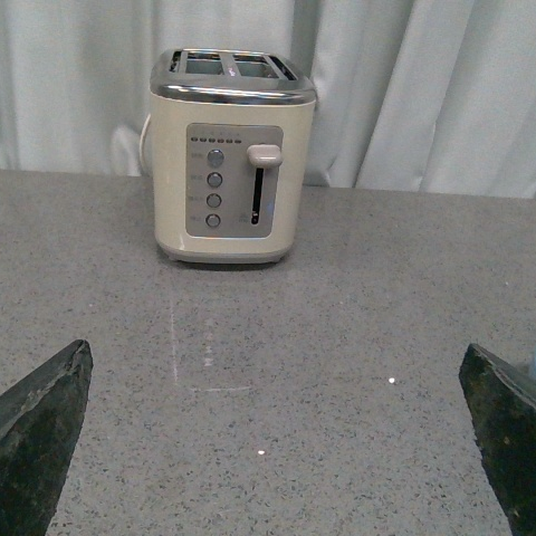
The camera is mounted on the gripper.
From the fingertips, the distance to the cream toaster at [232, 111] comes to 33 centimetres.
